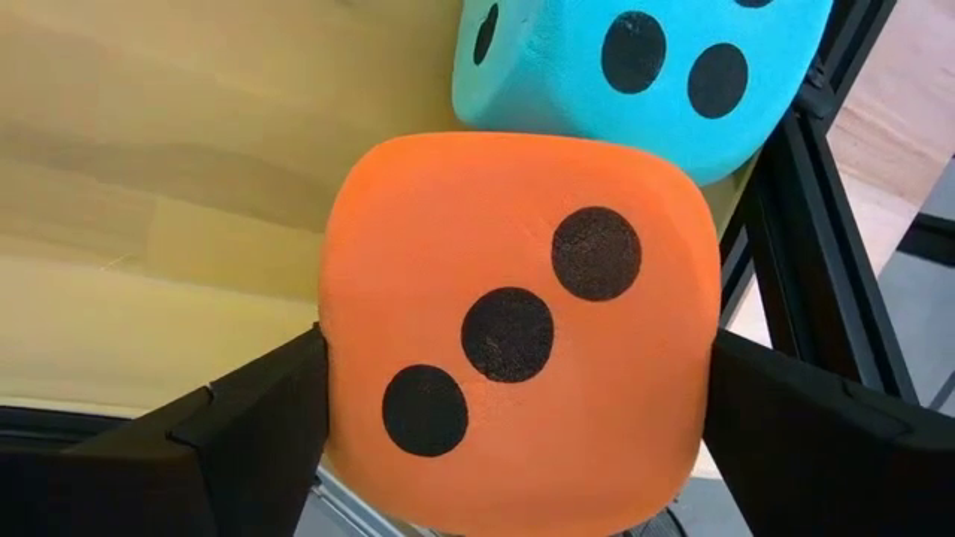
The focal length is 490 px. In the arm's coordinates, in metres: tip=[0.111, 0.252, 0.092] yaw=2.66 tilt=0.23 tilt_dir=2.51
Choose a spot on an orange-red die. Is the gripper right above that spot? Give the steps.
Orange-red die: at (518, 296)
Spot straight below the gripper: (523, 348)
Error right in the image ≈ -0.005 m
Error up in the image ≈ 0.019 m
Image right, in the arm's axes = (cos(yaw), sin(yaw)) = (cos(2.66), sin(2.66)) = (-0.886, 0.463)
Image up, in the arm's axes = (-sin(yaw), cos(yaw)) = (-0.463, -0.886)
Move = error right × image right + error up × image up = -0.005 × (-0.886, 0.463) + 0.019 × (-0.463, -0.886) = (-0.004, -0.019) m
Target = tip + move = (0.111, 0.252) + (-0.004, -0.019) = (0.107, 0.233) m
Length of the move = √((-0.004)² + (-0.019)²) = 0.019 m
Lined up (within 0.02 m)? 0.019 < 0.02, so yes
